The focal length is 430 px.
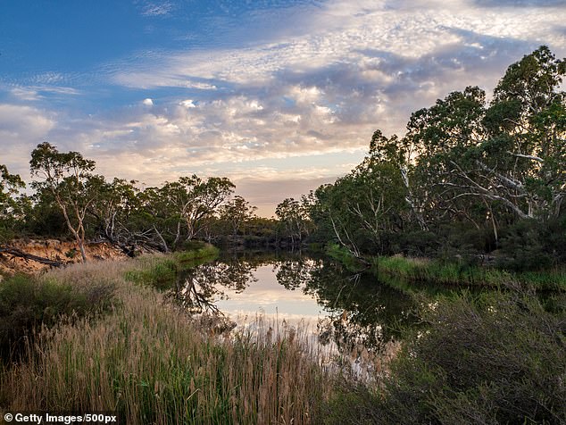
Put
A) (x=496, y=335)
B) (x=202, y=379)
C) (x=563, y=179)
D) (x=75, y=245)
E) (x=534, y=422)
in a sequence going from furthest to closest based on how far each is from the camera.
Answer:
(x=75, y=245), (x=563, y=179), (x=202, y=379), (x=496, y=335), (x=534, y=422)

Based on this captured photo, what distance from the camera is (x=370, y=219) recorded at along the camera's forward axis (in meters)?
45.8

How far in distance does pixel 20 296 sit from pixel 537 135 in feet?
92.9

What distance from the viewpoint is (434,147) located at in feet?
115

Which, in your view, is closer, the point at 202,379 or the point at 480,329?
the point at 480,329

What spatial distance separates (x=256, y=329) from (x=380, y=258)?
109 feet

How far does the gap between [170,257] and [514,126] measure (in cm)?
3109

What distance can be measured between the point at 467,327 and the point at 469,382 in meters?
0.42

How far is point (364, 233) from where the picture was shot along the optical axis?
45219mm

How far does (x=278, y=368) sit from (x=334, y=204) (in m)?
39.7

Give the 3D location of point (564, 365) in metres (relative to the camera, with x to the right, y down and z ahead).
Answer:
(1.79, 0.97, 2.72)

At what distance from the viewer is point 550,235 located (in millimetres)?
23516

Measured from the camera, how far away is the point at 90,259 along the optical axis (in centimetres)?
3681

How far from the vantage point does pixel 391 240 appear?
42719 millimetres

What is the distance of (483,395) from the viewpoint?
2.65 meters

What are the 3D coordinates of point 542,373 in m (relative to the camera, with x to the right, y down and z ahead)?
(1.63, 1.01, 2.69)

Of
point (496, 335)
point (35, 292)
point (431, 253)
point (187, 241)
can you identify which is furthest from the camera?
point (187, 241)

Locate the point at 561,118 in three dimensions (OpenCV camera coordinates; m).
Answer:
(13.10, -4.42, 20.14)

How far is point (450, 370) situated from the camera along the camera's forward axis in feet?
10.8

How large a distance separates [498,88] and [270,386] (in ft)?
106

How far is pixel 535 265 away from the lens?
23.8 m

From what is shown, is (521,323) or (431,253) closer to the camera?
(521,323)

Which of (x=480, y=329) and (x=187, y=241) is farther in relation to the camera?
(x=187, y=241)
